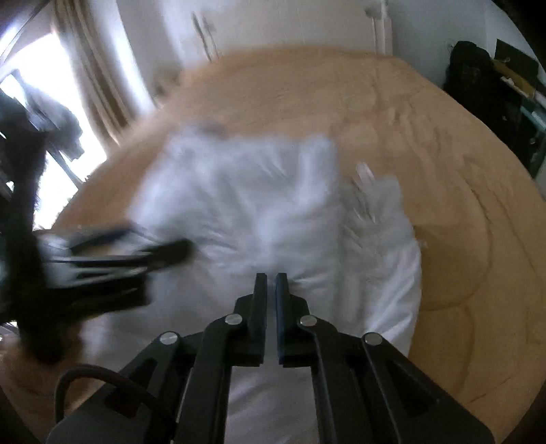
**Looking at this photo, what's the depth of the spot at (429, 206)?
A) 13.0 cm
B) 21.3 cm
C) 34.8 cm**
B)

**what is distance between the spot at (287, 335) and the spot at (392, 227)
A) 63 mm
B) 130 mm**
B)

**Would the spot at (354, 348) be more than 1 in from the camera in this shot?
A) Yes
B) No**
A)

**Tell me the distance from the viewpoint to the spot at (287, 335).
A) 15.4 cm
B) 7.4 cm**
B)

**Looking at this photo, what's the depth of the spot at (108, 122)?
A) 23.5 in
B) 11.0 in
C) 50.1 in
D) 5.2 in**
C)

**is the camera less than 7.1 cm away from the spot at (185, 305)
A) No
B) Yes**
A)

